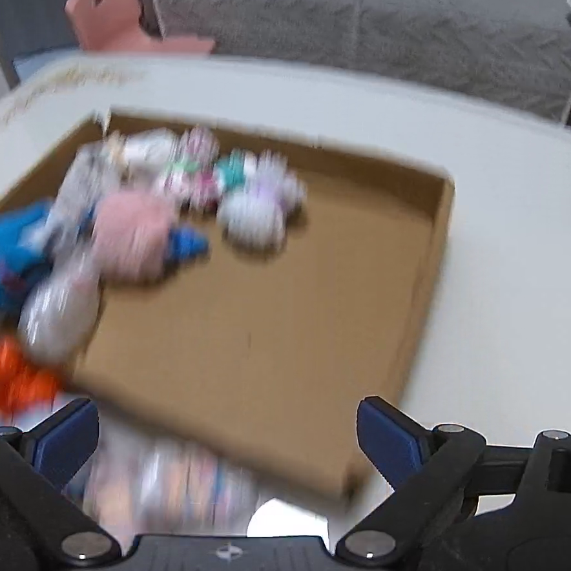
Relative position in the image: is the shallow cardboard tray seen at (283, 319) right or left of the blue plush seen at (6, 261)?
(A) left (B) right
(B) right
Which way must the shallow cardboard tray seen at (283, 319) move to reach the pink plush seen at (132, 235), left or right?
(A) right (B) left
(B) left
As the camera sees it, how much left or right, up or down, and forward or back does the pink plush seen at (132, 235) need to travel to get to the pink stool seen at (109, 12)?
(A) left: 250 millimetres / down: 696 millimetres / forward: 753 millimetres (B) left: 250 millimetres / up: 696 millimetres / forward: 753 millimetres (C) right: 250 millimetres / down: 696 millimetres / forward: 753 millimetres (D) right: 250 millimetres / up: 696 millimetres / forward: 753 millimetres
(B) left: 250 millimetres / up: 696 millimetres / forward: 753 millimetres
